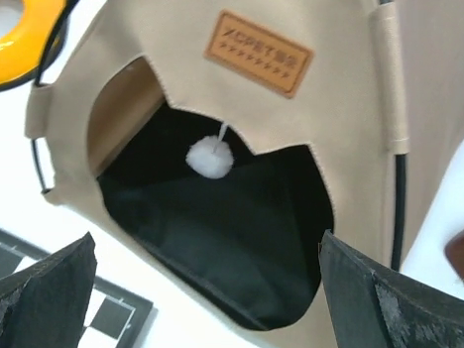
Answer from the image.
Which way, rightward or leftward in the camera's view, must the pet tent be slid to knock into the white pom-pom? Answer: leftward
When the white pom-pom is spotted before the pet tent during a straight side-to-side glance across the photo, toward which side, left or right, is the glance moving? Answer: right
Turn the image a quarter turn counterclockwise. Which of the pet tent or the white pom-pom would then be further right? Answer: the white pom-pom
